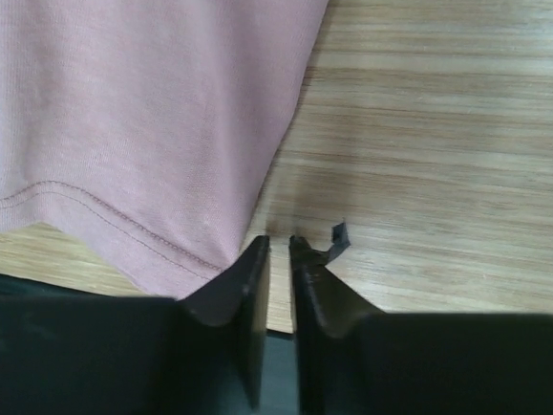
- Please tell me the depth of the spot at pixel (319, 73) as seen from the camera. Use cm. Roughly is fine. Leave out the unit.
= 11
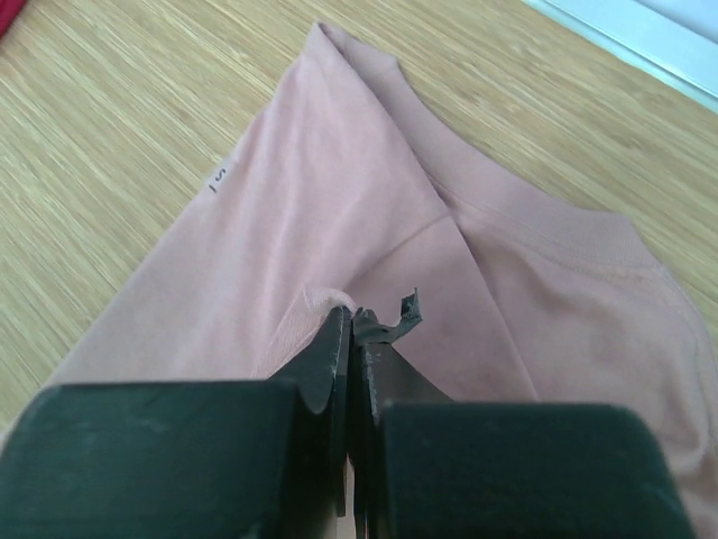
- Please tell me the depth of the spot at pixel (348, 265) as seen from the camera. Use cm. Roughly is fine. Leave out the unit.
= 20
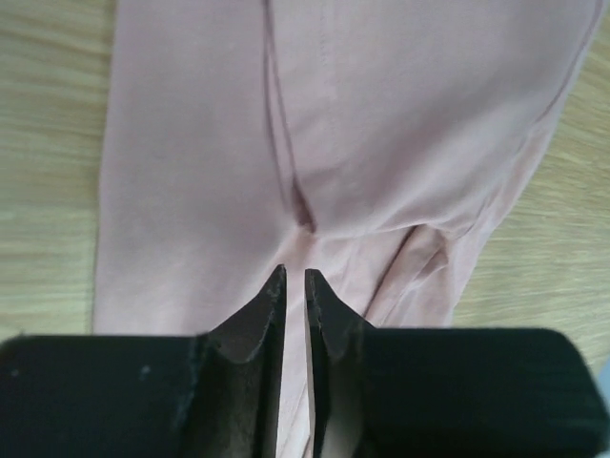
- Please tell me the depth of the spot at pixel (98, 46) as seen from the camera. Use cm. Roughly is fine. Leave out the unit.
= 12
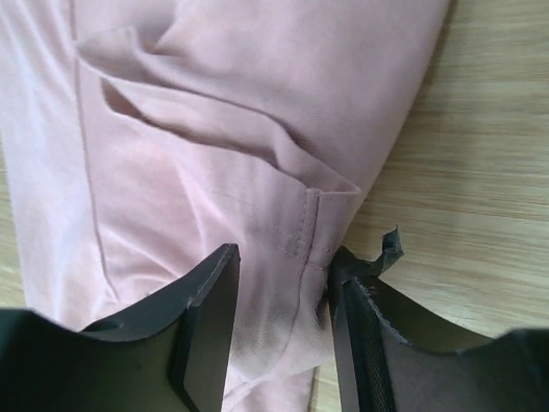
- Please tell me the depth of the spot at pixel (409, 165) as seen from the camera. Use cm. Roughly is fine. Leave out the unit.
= 15
